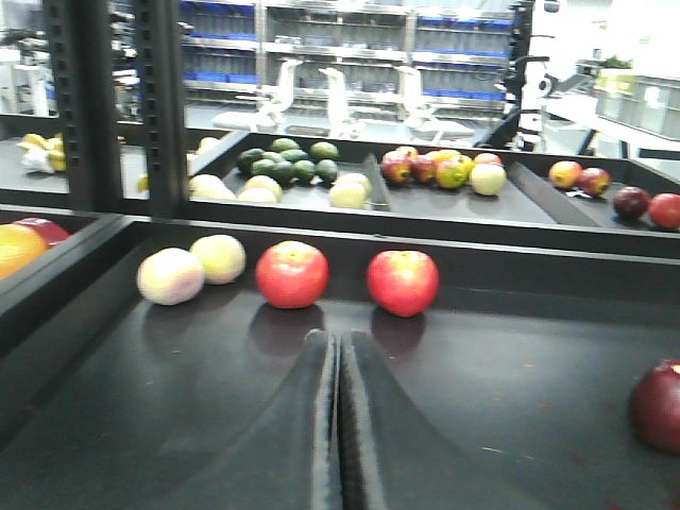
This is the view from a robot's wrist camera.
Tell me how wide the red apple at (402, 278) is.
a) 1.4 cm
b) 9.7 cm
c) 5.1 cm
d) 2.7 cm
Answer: b) 9.7 cm
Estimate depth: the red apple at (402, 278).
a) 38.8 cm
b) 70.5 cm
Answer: b) 70.5 cm
